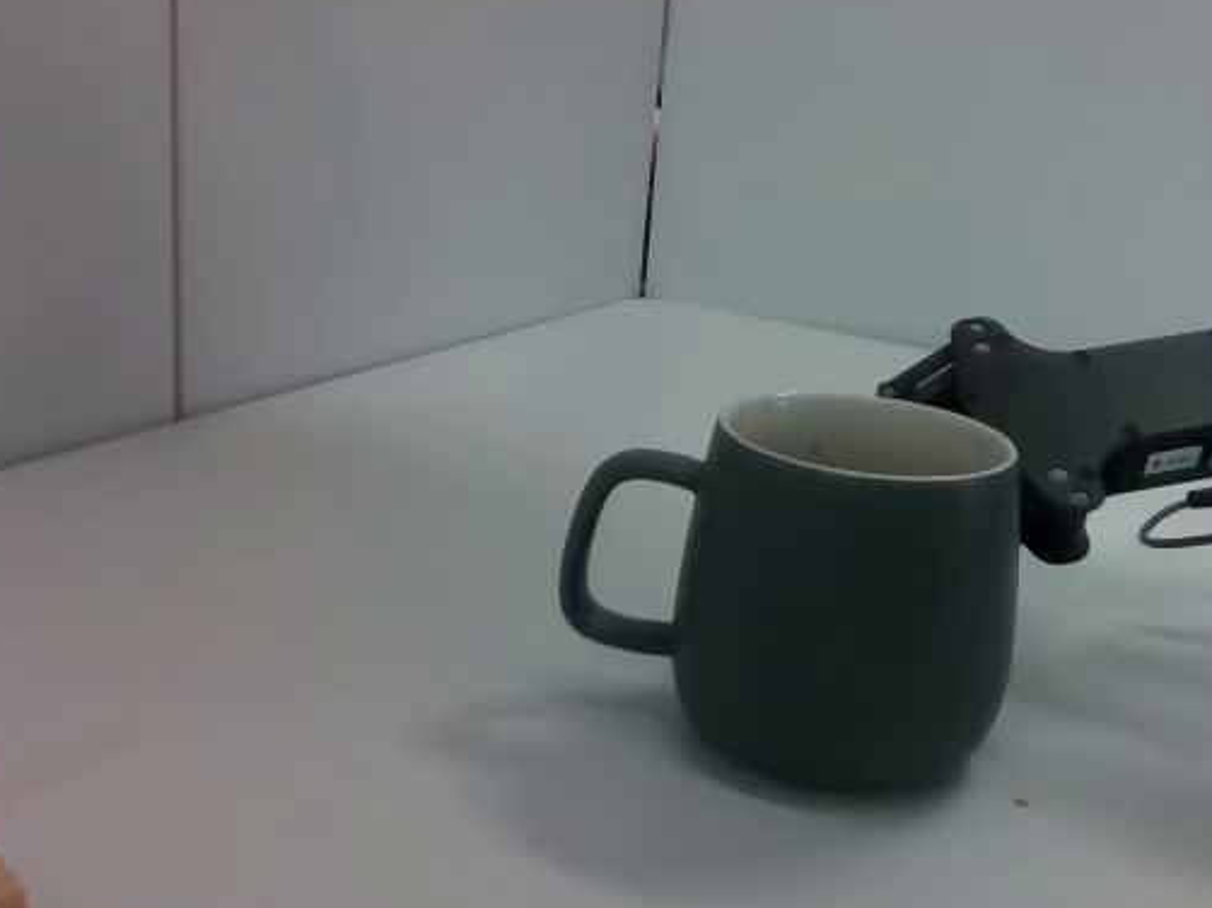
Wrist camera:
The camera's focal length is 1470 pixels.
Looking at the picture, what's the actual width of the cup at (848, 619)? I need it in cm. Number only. 12.4
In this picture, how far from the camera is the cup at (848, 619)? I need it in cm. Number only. 36.0
